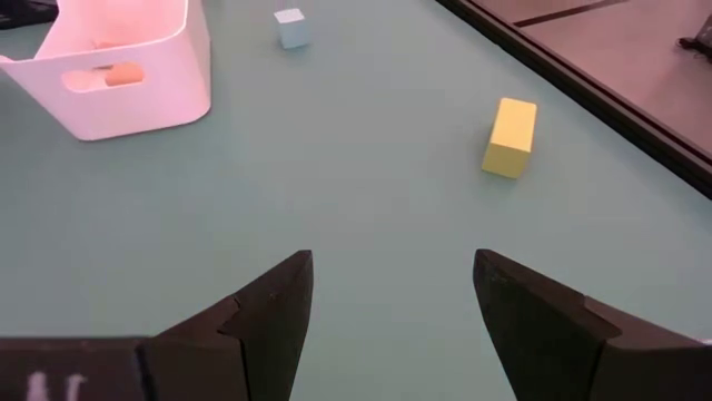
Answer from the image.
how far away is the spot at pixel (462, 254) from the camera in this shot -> ~24.3 centimeters
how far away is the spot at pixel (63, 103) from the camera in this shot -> ~28.3 centimeters
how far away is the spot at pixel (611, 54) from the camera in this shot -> ~183.2 centimeters
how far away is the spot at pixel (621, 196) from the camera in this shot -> ~26.8 centimeters
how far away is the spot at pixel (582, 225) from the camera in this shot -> ~25.4 centimeters
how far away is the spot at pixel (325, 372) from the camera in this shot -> ~19.9 centimeters
